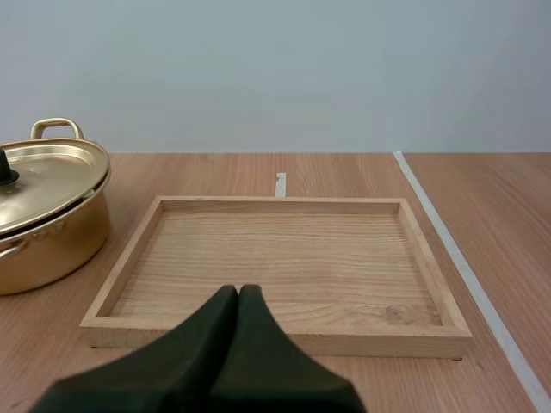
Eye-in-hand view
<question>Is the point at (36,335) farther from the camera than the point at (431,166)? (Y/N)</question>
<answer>N</answer>
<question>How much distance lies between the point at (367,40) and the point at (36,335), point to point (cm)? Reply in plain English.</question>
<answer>The direct distance between the point at (367,40) and the point at (36,335) works out to 43.4cm.</answer>
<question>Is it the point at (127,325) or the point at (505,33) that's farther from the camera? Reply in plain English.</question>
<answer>In terms of distance to the camera, between the point at (127,325) and the point at (505,33) the larger belongs to the point at (505,33).</answer>
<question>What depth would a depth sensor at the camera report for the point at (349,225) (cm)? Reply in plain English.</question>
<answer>The estimated depth of the point at (349,225) from the camera is 33.0cm.</answer>
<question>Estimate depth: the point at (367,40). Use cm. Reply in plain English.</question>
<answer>In this image, the depth of the point at (367,40) is roughly 39.0cm.</answer>
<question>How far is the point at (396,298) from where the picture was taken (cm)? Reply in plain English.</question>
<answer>In this image, the depth of the point at (396,298) is roughly 25.9cm.</answer>
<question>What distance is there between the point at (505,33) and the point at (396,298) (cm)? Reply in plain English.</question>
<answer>Measured in 3D, the distance from the point at (505,33) to the point at (396,298) is 34.6cm.</answer>
